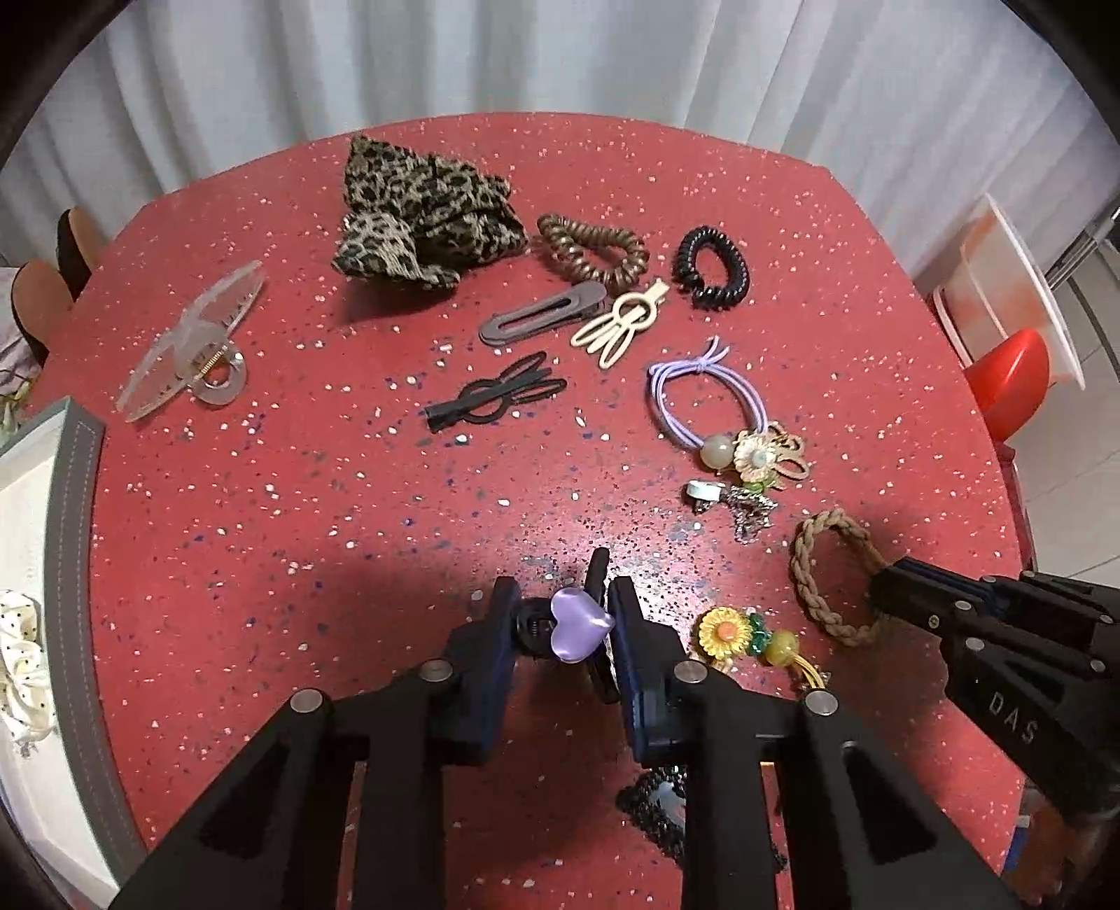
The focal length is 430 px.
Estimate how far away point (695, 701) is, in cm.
7.0
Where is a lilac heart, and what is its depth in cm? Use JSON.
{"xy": [585, 624], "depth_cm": 10.0}
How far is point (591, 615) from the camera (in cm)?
10.1
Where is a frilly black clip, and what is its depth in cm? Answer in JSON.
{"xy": [523, 383], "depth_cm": 16.4}
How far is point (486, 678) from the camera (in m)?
0.076
